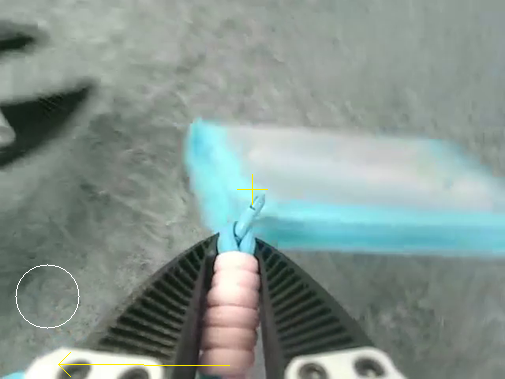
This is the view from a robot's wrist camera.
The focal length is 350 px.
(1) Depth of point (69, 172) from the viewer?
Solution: 0.272 meters
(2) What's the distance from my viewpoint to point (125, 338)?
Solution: 0.081 meters
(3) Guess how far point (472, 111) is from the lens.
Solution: 0.344 meters
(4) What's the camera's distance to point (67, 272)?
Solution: 0.259 meters
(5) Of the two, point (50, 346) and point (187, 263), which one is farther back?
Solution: Point (50, 346)
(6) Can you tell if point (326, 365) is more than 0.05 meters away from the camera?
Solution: Yes
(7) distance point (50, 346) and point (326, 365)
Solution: 0.249 meters
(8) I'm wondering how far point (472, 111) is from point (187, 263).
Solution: 0.340 meters
